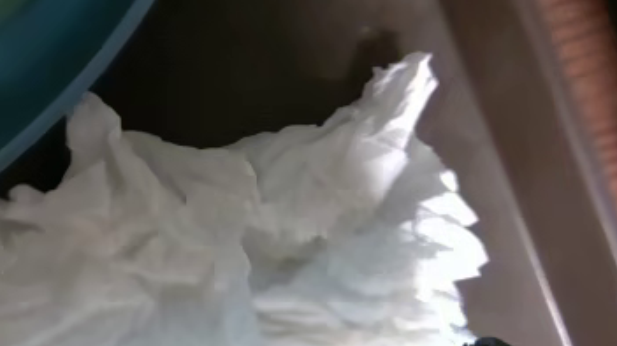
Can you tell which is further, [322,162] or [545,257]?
[545,257]

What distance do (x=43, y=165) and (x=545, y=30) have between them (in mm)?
127

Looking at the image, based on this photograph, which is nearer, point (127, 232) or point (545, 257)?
point (127, 232)

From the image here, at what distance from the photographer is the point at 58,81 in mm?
85

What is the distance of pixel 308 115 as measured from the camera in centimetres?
14.0

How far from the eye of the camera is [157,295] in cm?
10.4

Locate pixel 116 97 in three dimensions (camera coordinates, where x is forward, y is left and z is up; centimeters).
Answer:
(12.9, 4.5, 1.8)

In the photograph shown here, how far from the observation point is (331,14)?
0.14 metres

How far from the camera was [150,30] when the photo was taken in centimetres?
13.2

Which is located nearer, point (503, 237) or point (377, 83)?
point (377, 83)

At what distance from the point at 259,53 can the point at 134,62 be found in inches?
1.18

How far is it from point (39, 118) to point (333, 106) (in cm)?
7.6

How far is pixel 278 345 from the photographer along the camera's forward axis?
4.33 inches

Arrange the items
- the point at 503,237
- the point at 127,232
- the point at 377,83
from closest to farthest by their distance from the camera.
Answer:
1. the point at 127,232
2. the point at 377,83
3. the point at 503,237

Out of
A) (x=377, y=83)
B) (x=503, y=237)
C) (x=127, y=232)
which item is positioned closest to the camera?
(x=127, y=232)

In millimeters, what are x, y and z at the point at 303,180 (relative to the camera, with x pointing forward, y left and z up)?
(114, 1, -1)

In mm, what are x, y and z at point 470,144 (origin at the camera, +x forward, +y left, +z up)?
(149, -39, 7)

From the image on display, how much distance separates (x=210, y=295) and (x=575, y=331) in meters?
0.10

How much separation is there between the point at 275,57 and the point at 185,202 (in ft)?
0.16

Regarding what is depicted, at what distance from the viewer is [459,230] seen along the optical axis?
0.12 meters

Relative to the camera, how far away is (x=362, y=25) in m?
0.14

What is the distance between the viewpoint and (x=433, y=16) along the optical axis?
0.485 feet

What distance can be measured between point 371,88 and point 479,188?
0.135 ft
